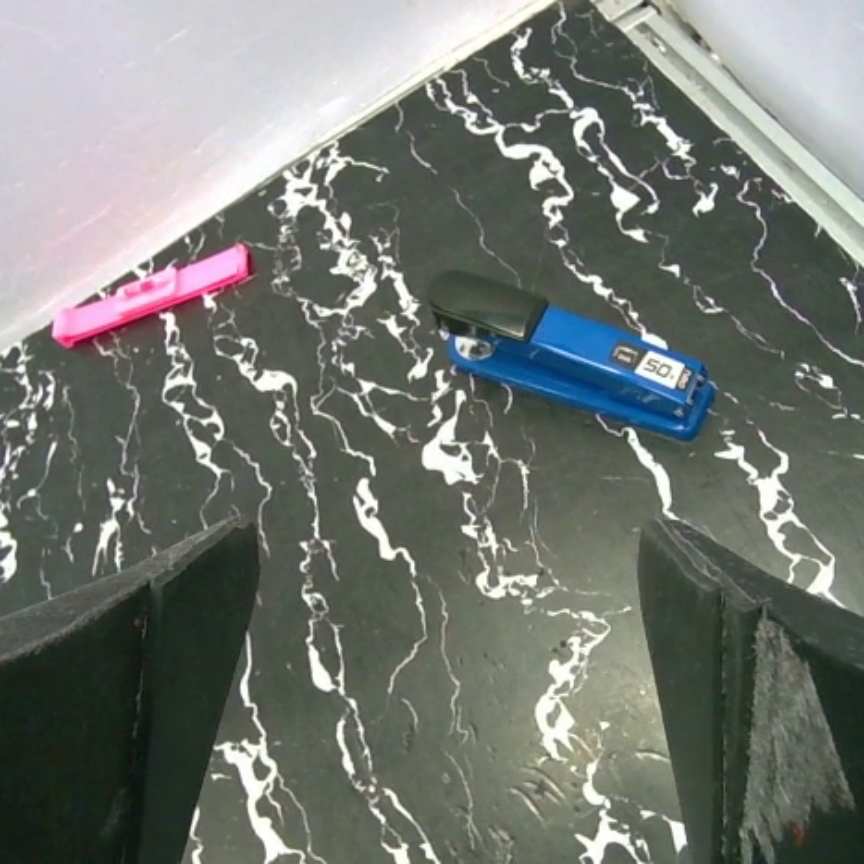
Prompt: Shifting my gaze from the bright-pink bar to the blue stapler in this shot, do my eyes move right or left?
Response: right

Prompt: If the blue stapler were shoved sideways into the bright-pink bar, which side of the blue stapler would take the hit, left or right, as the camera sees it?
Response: left

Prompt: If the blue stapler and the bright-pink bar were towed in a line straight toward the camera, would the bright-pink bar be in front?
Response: no

